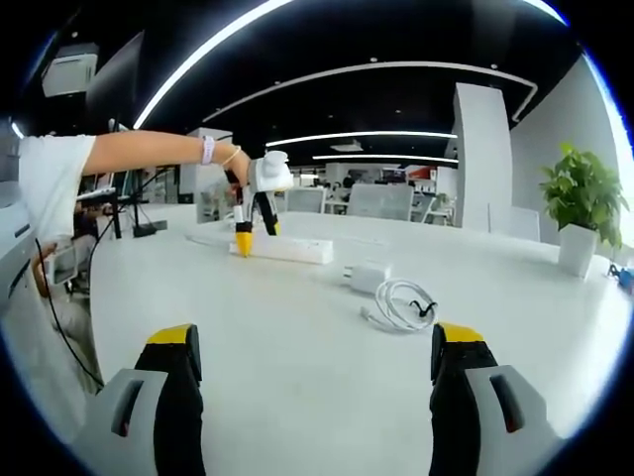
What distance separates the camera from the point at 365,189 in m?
1.38

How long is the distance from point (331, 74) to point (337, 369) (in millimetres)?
3370

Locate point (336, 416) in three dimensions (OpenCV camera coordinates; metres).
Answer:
(0.012, 0.107, 0.092)

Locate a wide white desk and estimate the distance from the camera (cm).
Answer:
(297,327), 18.9 cm

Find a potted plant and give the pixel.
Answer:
(584, 208)

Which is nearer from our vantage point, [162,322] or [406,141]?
[162,322]

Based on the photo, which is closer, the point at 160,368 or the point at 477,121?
the point at 160,368

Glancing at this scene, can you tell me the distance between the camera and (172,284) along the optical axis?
9.80 inches

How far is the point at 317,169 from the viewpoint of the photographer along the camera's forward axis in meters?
4.97

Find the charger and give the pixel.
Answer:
[368, 277]

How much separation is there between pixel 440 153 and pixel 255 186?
5.09 meters

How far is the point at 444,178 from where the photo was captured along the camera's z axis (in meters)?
4.03

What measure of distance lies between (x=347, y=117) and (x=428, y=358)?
446.6 centimetres

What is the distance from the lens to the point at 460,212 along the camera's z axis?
2425 mm

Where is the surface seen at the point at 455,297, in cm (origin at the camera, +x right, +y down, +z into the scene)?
(19.7, 8.6, 24.2)

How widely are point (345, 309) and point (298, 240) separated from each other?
0.21 m

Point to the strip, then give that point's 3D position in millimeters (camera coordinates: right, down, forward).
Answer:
[284,250], at (-60, 24, 393)

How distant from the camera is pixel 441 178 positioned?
159.66 inches

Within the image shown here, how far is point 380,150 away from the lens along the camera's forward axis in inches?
178.87

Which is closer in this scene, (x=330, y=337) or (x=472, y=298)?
(x=330, y=337)

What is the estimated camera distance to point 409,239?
2.020 feet
